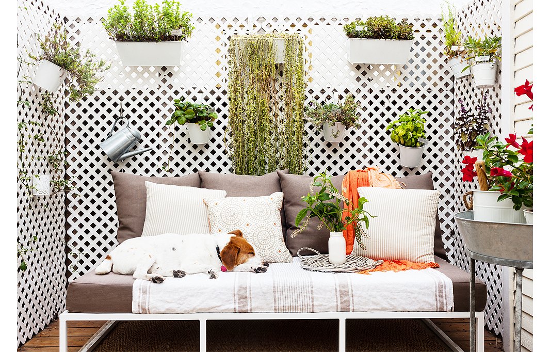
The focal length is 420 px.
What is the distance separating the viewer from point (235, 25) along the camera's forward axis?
3.36m

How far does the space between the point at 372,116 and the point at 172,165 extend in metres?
1.66

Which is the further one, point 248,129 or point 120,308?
point 248,129

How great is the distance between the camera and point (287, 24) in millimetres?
3367

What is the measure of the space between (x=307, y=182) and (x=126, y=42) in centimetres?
171

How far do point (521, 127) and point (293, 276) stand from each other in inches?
60.2

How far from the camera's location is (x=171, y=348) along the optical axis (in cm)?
261

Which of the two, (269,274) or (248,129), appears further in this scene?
(248,129)

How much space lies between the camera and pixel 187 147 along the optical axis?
11.1ft

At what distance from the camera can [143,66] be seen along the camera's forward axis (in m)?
3.31

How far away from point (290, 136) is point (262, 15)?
39.1 inches

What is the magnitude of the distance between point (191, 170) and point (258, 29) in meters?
1.24

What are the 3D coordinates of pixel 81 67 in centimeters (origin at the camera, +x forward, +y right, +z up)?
(302, -138, 77)

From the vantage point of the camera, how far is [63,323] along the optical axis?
7.28ft

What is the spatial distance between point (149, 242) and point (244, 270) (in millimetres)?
600

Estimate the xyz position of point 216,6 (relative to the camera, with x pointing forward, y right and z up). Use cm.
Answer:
(352, -49, 141)

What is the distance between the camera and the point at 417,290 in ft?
7.34

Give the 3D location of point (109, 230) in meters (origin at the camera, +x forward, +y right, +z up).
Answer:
(3.34, -1.30, -0.43)

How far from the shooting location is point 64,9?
131 inches

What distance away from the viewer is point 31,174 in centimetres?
285

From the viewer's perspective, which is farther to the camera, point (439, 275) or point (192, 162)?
point (192, 162)
